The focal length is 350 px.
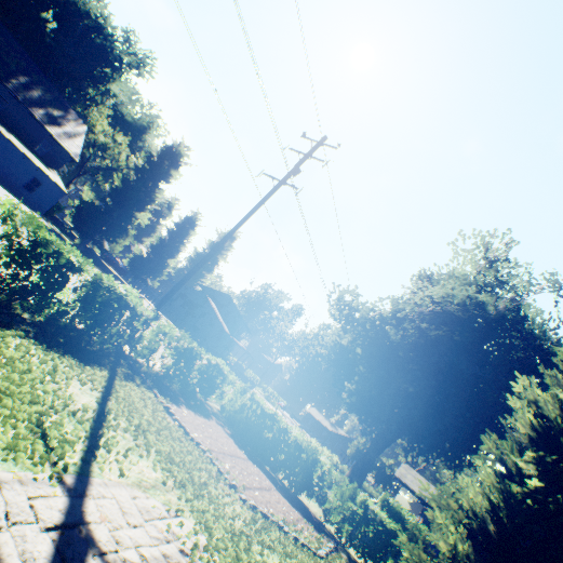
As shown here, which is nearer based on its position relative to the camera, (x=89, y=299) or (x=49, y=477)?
(x=49, y=477)

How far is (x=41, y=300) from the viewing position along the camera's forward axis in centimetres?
799

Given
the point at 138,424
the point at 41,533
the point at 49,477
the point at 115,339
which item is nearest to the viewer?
the point at 41,533

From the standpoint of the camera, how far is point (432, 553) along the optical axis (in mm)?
9592

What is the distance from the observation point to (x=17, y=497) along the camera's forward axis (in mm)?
3404

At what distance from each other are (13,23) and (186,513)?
5635cm

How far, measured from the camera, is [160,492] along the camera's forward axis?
18.4ft

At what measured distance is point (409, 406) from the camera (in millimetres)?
24199

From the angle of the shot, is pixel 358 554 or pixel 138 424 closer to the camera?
pixel 138 424

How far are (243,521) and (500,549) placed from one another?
6759 millimetres

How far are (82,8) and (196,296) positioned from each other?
4188cm

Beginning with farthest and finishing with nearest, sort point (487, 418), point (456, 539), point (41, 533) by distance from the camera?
point (487, 418) > point (456, 539) > point (41, 533)

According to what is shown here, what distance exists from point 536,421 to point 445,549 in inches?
185

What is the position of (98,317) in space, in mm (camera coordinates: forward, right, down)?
(9166, -4841, 969)

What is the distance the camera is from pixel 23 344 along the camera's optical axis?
255 inches

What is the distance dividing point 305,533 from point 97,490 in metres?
7.76

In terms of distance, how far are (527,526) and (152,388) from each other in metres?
10.8

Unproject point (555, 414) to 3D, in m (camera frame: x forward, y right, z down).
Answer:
(9.69, 7.87, 3.83)

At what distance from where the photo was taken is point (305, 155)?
1508 centimetres

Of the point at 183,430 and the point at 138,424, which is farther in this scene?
the point at 183,430

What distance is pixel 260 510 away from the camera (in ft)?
27.0

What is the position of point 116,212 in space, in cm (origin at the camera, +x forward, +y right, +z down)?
(3617, -1705, -703)

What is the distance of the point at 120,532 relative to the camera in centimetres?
407
